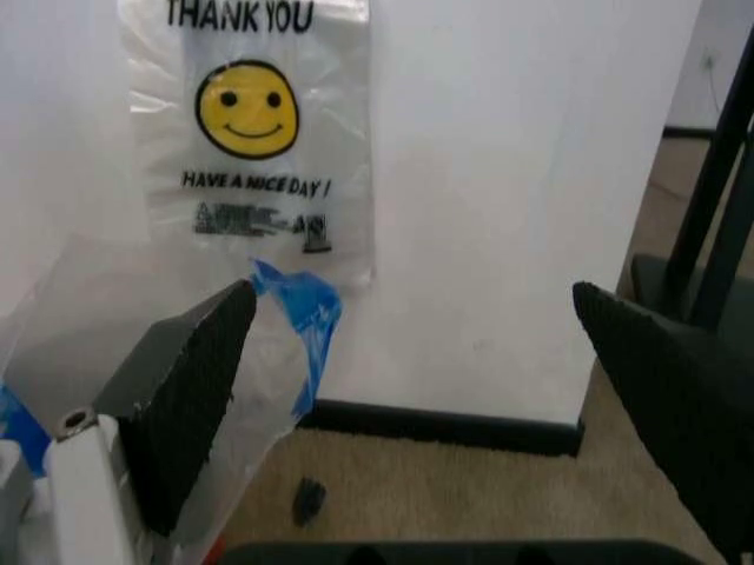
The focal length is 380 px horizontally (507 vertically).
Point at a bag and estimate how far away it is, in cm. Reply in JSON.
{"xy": [250, 88], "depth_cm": 46.3}
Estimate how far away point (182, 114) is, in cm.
46.8
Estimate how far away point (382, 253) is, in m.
0.547
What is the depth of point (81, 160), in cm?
53.2
